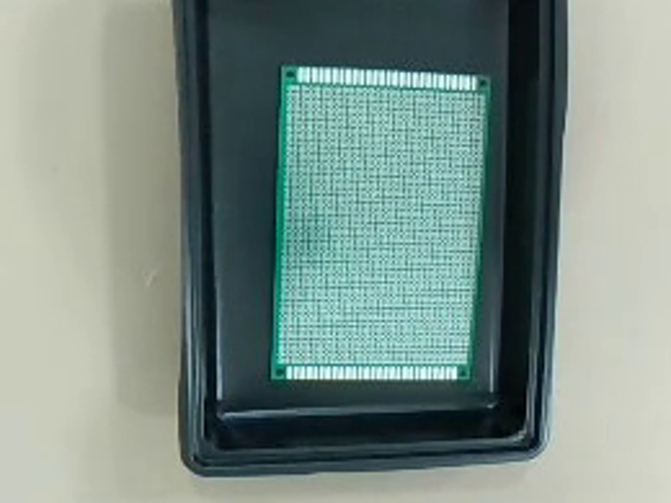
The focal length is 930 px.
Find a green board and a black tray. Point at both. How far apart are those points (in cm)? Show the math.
Green board: pixel (380, 184), depth ≈ 34.5 cm
Black tray: pixel (261, 3), depth ≈ 32.7 cm
Difference across the image ≈ 7.9 cm
Depth difference = 34.5 − 32.7 = 1.8 cm
Distance = √(difference across the image² + depth difference²) = √(7.9² + 1.8²) = 8.1 cm
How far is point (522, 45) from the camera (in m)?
0.321
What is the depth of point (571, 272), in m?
0.357
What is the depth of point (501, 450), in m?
0.340
